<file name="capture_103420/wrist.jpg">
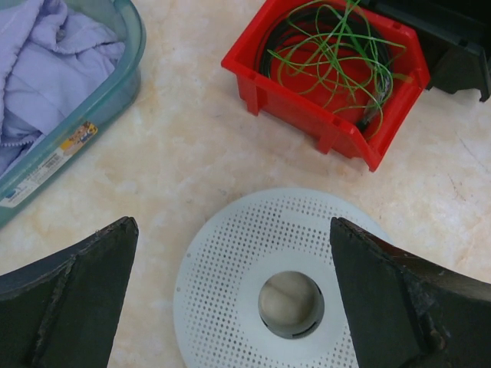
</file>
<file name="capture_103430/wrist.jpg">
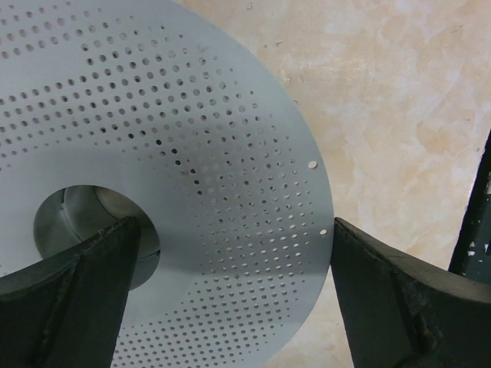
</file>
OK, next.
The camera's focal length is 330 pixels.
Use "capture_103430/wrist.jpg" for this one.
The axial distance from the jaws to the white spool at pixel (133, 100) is 1.5 centimetres.
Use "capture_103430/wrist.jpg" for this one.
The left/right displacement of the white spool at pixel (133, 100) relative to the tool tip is 3.5 centimetres left.
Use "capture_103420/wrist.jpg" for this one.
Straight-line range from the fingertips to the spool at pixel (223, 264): 14.6 centimetres.
